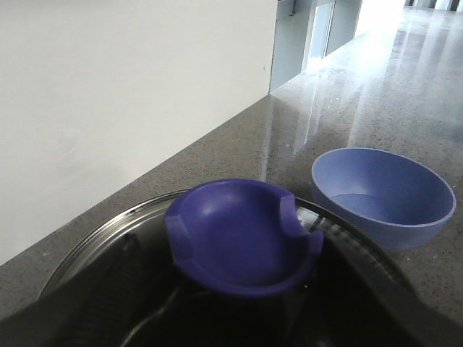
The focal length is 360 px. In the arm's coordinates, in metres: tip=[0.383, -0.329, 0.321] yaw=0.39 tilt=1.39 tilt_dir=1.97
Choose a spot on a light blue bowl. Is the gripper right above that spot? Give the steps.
Light blue bowl: at (383, 191)
Where the gripper would land: (230, 274)
Gap right in the image ≈ 0.195 m
Gap up in the image ≈ 0.283 m
Image right, in the arm's axes = (cos(yaw), sin(yaw)) = (cos(0.39), sin(0.39)) = (0.925, 0.380)
Image up, in the arm's axes = (-sin(yaw), cos(yaw)) = (-0.380, 0.925)
Move = gap right * image right + gap up * image up = 0.195 * (0.925, 0.380) + 0.283 * (-0.380, 0.925) = (0.073, 0.336) m
Goal = tip + move = (0.383, -0.329) + (0.073, 0.336) = (0.456, 0.007) m
Length of the move = sqrt(0.073^2 + 0.336^2) = 0.344 m
Lined up (within 0.02 m)? 0.344 >= 0.02, so no
